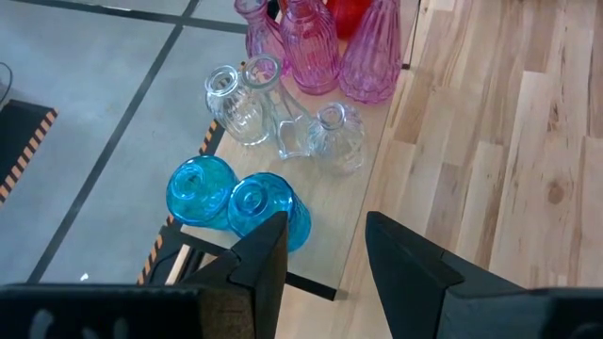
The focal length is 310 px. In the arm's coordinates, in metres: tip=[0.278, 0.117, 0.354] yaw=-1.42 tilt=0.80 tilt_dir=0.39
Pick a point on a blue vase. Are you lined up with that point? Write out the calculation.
Blue vase: pixel (203, 180)
Spot straight below the gripper: (371, 287)
Offset right in the picture ≈ -0.133 m
Offset up in the picture ≈ 0.079 m
Picture right, in the arm's axes = (cos(yaw), sin(yaw)) = (cos(-1.42), sin(-1.42)) = (0.150, -0.989)
Picture up, in the arm's axes = (-sin(yaw), cos(yaw)) = (0.989, 0.150)
Move = offset right × picture right + offset up × picture up = -0.133 × (0.150, -0.989) + 0.079 × (0.989, 0.150) = (0.058, 0.143) m
New position = tip + move = (0.278, 0.117) + (0.058, 0.143) = (0.336, 0.260) m
Length of the move = √(0.058² + 0.143²) = 0.154 m
Lined up (within 0.02 m)? 0.154 ≥ 0.02, so no
